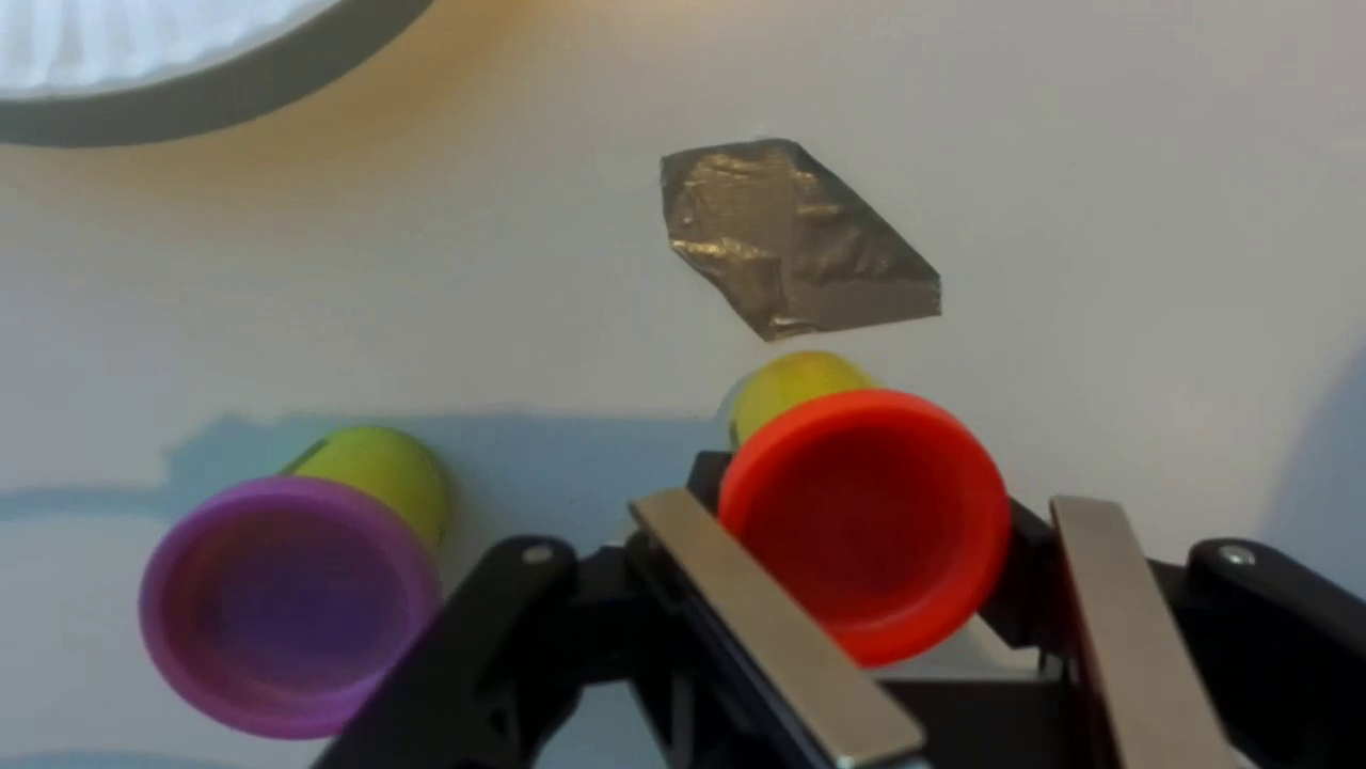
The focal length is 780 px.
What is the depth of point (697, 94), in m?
0.172
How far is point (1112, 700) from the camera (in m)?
0.079
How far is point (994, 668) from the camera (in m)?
0.221
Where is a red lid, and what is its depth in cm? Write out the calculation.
Position in the image: (871, 523)
Edge pixels: (784, 414), (975, 611)
Apparent size = sqrt((975 - 784)**2 + (611 - 414)**2) = 274 px
Real size ~ 4.6 cm
Depth = focal length * real size / apparent size = 780 * 4.6 / 274 = 13.1 cm
